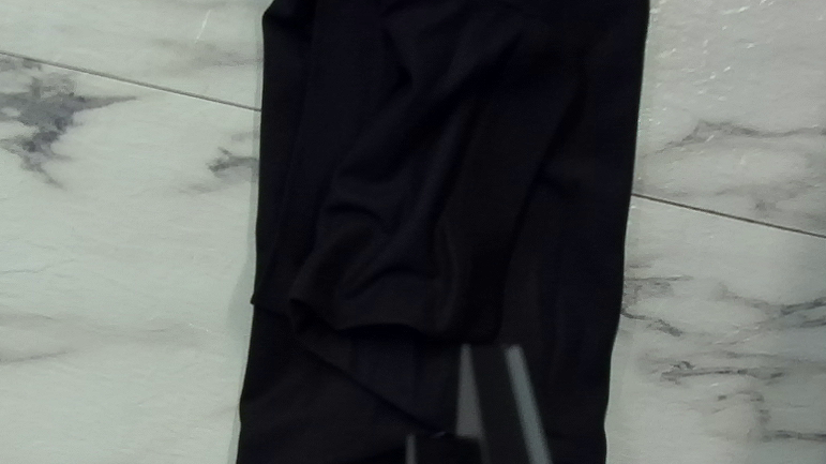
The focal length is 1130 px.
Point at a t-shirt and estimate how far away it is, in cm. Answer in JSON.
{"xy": [452, 152], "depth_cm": 50.2}
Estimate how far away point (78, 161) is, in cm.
52.3
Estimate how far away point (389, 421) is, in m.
0.567
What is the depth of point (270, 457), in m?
0.562
